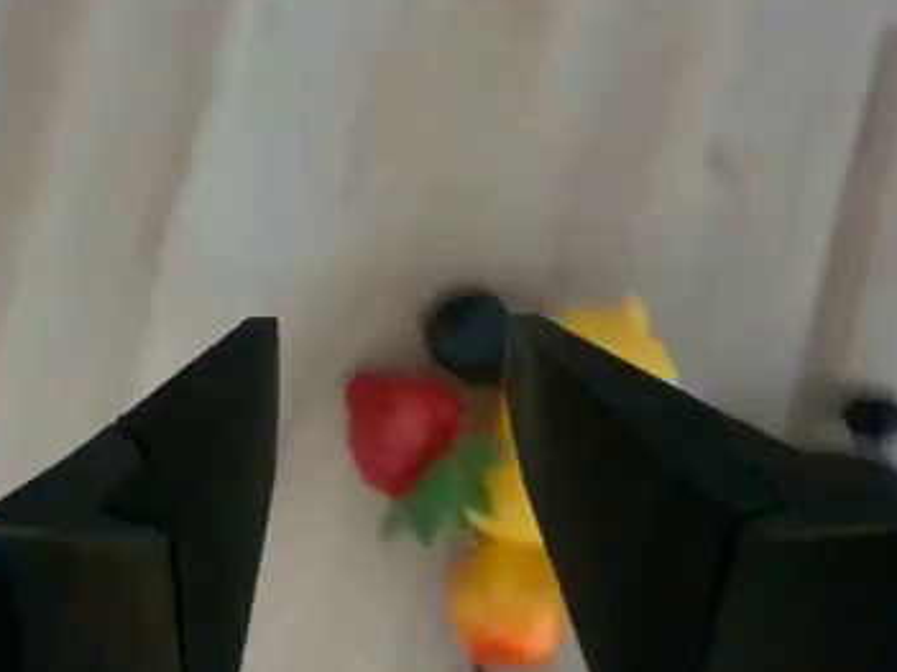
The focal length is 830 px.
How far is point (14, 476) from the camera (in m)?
0.24
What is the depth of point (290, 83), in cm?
23.8
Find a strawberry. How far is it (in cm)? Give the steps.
Pixel: (405, 407)
Edge pixels: (403, 371), (403, 496)
Span in pixels = 496 - 371 = 125 px
True span: about 3.1 cm
Distance from the camera = focal length * true span / span in pixels = 830 * 3.1 / 125 = 20.6 cm
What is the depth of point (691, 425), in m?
0.07
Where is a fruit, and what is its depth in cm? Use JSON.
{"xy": [507, 609], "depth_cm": 20.4}
